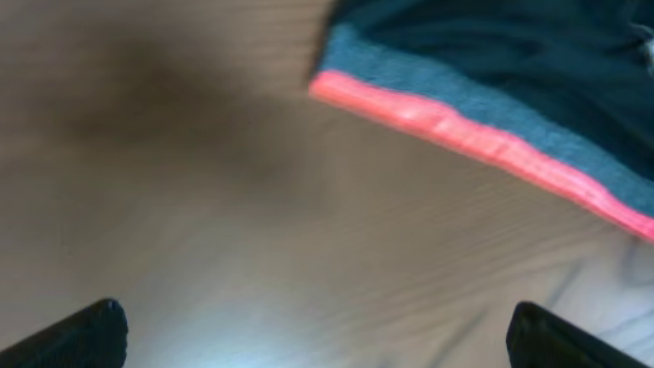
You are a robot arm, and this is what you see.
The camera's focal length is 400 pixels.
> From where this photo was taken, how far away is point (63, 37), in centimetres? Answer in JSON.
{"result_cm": 22.8}
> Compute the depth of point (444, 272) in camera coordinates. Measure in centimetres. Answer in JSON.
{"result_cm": 29.4}
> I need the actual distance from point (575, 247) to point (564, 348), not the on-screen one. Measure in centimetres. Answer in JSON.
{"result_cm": 31.8}
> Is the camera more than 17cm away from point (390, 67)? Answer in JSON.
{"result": true}
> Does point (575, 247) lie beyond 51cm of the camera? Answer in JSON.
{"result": false}
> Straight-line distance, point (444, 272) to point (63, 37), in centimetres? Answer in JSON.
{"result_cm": 29.2}
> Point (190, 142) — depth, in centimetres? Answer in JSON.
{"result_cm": 24.5}
